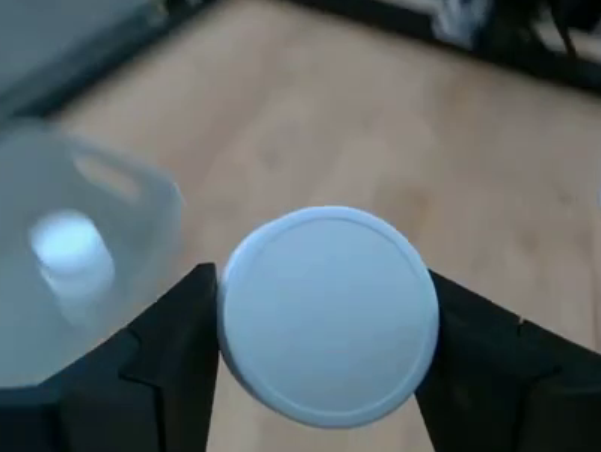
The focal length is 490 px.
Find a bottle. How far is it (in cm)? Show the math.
Position in the image: (68, 246)
Edges: (45, 282), (106, 247)
Size in pixels = sqrt((106 - 45)^2 + (282 - 247)^2) = 70 px
Physical size ≈ 3.9 cm
Distance = focal length * physical size / size in pixels = 490 * 3.9 / 70 = 27.3 cm
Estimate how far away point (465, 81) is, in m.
0.610
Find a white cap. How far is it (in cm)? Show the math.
Position in the image: (328, 291)
Edges: (328, 207), (328, 427)
Size in pixels = 427 - 207 = 220 px
Physical size ≈ 3.5 cm
Distance = focal length * physical size / size in pixels = 490 * 3.5 / 220 = 7.8 cm
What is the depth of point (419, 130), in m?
0.527
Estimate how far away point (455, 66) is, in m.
0.636
